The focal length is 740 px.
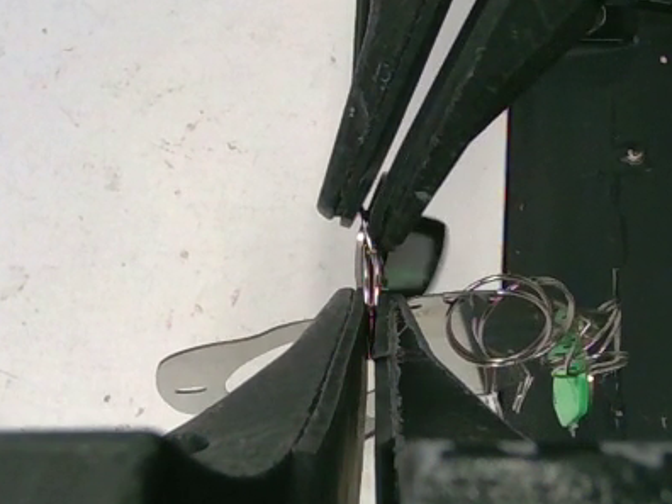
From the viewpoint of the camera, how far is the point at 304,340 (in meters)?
0.115

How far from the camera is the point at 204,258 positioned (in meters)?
0.459

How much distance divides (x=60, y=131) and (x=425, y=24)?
0.441 meters

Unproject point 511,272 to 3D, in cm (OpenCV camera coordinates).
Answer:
(10.2, 1.2, 41.8)

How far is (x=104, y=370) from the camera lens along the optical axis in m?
0.445

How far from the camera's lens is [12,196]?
0.502 m

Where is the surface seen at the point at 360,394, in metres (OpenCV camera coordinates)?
(0.004, 0.023, 0.120)

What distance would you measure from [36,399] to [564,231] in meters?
0.324

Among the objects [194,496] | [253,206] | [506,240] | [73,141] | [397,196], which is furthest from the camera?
[73,141]

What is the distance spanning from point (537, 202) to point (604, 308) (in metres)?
0.074

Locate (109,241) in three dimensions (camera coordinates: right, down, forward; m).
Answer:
(-0.141, -0.007, 0.476)

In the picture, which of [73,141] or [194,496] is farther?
[73,141]

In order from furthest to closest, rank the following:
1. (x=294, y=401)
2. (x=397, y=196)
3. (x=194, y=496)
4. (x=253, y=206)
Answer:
1. (x=253, y=206)
2. (x=397, y=196)
3. (x=294, y=401)
4. (x=194, y=496)

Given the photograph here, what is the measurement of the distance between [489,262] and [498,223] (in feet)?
0.082

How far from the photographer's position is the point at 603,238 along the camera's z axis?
0.413 metres

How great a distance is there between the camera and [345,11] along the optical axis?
0.507 m

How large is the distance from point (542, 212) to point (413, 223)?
0.301 metres

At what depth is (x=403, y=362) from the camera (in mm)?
103

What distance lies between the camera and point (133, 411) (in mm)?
433

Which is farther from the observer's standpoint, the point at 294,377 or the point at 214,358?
the point at 214,358

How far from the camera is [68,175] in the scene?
50.0 cm

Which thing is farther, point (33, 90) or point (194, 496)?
point (33, 90)

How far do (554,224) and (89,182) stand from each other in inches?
11.79
